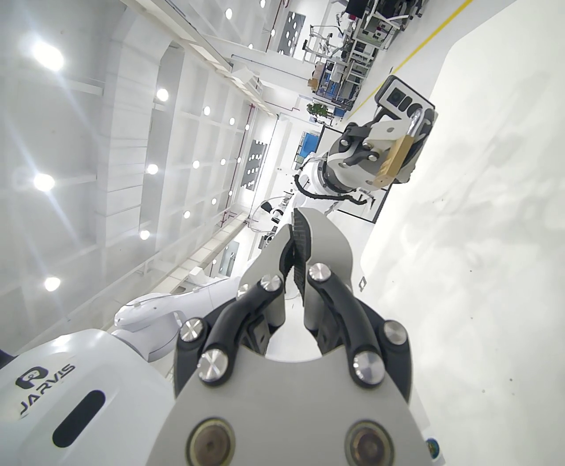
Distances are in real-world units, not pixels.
spatial distance the spot at pixel (477, 107) to the spot at pixel (514, 202): 8.3 in
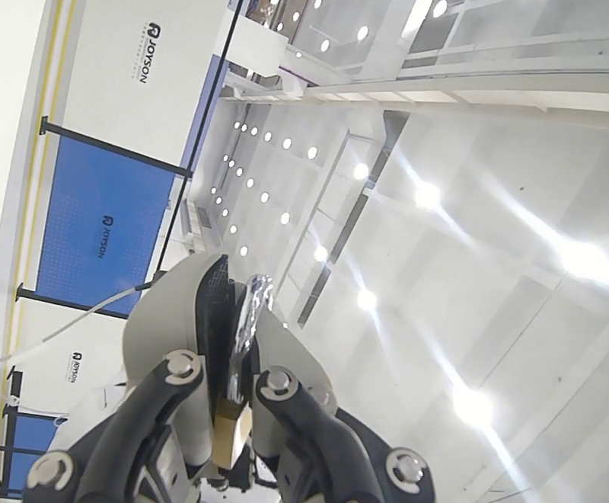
spatial distance the spot at pixel (586, 24) to the spot at pixel (144, 363): 195.8 in
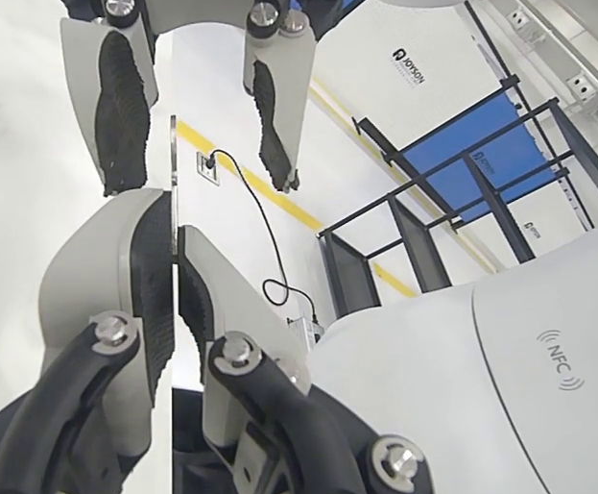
spatial distance the spot at pixel (223, 203) to the spot at pixel (568, 328): 62.3 in
